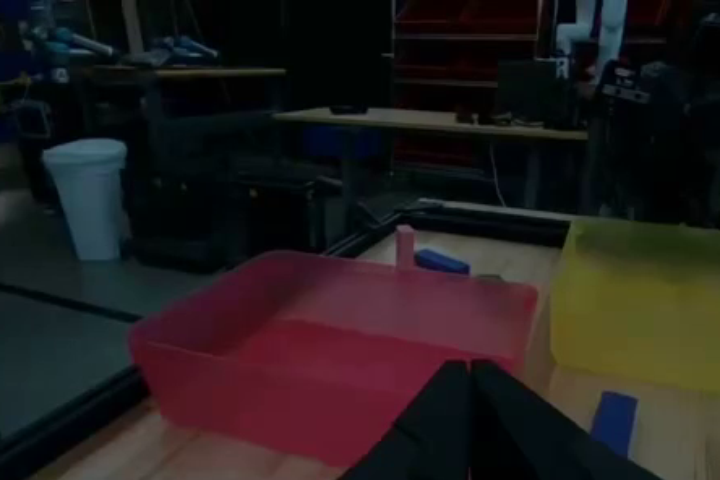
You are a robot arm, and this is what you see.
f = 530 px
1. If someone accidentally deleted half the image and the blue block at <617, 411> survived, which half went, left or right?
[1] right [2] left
2
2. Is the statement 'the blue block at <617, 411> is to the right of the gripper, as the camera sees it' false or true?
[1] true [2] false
1
